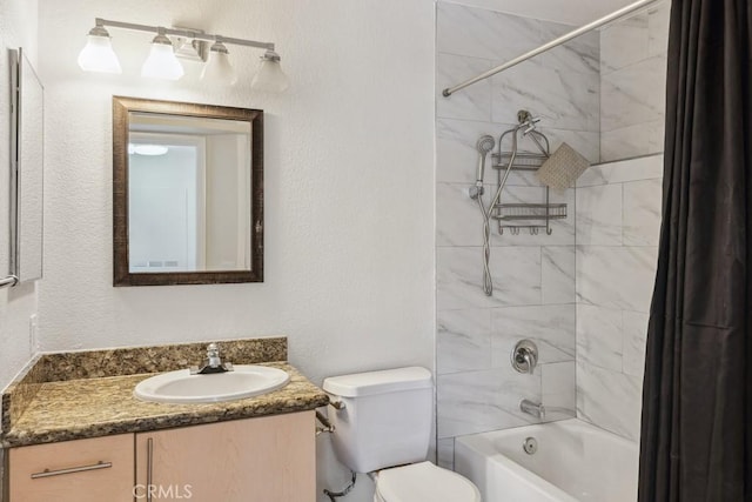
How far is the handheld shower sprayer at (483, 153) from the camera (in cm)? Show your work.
Edges: (487, 134), (476, 199)
True size ≈ 32.6 cm
Apparent size = √((487 − 476)² + (199 − 134)²) = 66 px
Focal length ≈ 540 px
Distance from the camera = focal length × true size ÷ apparent size = 540 × 32.6 ÷ 66 = 266.7 cm
